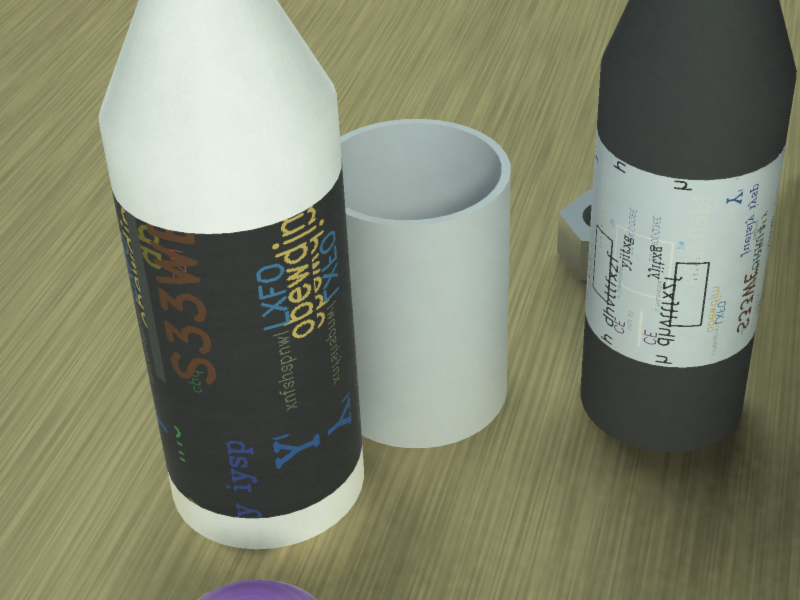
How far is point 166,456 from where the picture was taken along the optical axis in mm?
451

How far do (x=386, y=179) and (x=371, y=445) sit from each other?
9.7 cm

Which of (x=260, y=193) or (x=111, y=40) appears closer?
(x=260, y=193)

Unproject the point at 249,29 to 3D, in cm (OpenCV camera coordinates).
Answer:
(-4.0, -7.2, 35.6)

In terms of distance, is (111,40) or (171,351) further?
(111,40)

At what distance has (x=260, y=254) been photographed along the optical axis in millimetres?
379

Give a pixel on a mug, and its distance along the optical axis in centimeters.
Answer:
[427,278], 44.0 centimeters

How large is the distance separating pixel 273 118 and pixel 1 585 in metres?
0.191

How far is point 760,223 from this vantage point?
1.410 feet

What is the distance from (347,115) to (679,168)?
29.6 cm

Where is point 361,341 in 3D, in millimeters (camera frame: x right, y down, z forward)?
(-13, 14, 463)

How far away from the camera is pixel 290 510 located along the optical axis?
17.41 inches

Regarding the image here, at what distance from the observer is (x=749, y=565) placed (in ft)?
1.437

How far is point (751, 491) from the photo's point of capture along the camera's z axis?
46.4 cm

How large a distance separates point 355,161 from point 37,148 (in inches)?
9.77

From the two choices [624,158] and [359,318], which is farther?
[359,318]

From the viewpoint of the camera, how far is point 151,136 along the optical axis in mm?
361

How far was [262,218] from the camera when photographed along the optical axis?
372 millimetres
